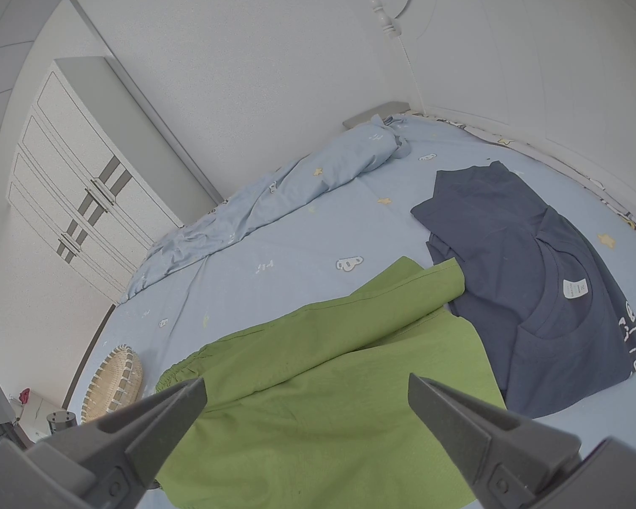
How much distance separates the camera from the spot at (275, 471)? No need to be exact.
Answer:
18 cm.
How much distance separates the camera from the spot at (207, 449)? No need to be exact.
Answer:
22 cm.
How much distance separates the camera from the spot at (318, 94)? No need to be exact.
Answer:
132 cm.
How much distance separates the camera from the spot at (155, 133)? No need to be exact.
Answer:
127 cm.
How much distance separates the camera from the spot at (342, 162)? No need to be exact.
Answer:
67 cm.
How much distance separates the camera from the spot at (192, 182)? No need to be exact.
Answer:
154 cm.
